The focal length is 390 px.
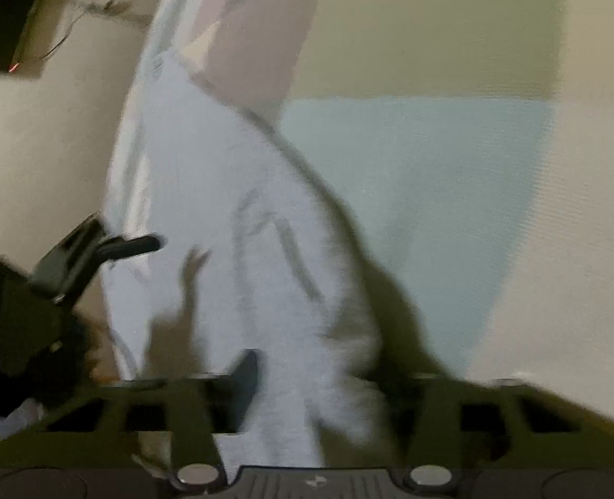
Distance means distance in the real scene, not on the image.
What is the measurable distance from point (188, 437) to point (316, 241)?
0.097 metres

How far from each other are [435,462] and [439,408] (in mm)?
20

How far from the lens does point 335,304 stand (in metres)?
0.134

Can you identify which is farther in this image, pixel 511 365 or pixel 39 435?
pixel 511 365

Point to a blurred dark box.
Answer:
[1, 11]

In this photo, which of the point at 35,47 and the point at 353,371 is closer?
the point at 353,371

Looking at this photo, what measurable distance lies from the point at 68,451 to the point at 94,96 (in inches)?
83.68

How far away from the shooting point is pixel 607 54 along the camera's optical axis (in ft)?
0.241

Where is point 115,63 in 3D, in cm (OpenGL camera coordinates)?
(-97.9, 95.5, -168.6)

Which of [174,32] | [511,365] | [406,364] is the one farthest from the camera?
[174,32]

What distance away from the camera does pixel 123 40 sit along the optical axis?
1.647 m

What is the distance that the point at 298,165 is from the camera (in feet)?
0.597

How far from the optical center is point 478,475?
0.172 ft

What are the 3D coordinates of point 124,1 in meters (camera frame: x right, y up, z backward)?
(-0.921, 1.261, -1.549)

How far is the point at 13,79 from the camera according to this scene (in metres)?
1.442

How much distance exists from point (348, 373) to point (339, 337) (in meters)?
0.013

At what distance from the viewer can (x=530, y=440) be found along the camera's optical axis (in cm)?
5.9

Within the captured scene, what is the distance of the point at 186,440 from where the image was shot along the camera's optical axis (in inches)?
2.58
